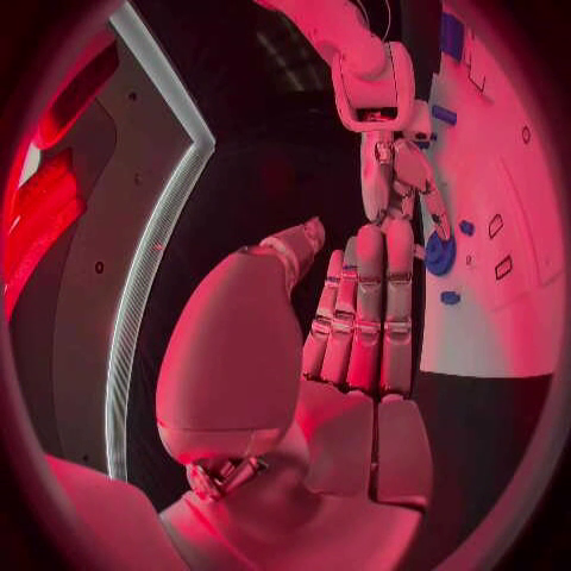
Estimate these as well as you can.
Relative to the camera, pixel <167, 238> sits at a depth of 41.4in.
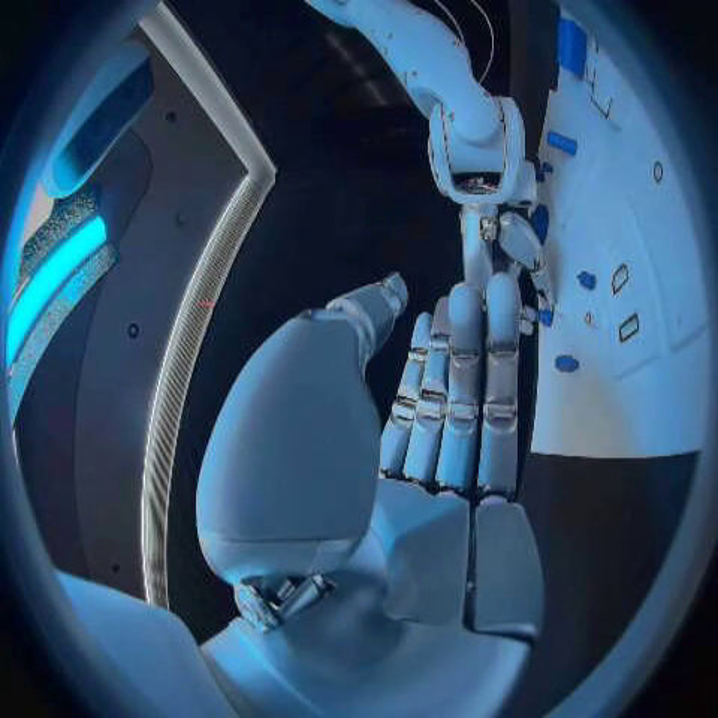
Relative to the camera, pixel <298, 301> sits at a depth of 34.9in.
